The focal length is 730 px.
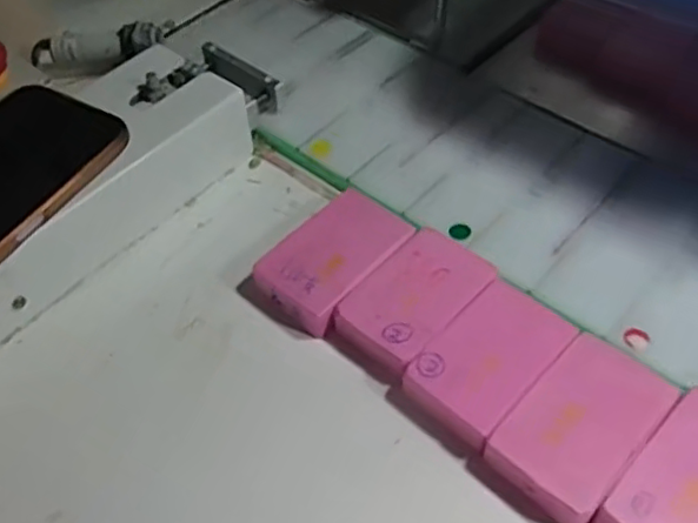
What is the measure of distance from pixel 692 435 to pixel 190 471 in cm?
19.7

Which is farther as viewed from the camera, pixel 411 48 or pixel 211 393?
pixel 411 48

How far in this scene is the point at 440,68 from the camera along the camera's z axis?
45.4cm

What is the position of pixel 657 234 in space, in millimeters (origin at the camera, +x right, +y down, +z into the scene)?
(149, -13, 356)

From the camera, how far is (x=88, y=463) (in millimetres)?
302

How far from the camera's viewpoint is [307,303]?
32.6 centimetres

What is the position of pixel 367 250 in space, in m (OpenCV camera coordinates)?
(0.009, -0.005, 0.341)

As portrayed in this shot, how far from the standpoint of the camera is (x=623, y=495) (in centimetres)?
26.6

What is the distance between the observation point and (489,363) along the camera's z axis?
0.995 feet

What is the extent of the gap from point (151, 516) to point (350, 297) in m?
0.123

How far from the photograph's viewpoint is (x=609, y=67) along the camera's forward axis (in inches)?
17.64

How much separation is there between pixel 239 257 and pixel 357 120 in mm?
113

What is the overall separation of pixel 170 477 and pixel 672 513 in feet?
0.628

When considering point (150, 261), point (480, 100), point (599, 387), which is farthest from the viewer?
point (480, 100)

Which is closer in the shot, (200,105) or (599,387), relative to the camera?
(599,387)

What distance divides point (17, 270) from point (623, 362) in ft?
0.876

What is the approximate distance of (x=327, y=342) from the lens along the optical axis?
334 mm

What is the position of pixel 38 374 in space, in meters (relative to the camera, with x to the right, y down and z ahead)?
(-0.142, 0.052, 0.327)

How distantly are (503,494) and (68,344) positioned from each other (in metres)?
0.205

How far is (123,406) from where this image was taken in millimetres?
315

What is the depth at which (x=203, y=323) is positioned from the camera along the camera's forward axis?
342mm

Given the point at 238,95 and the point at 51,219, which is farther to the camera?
the point at 238,95

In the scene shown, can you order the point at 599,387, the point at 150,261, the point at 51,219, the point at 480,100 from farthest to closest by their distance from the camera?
the point at 480,100 → the point at 150,261 → the point at 51,219 → the point at 599,387
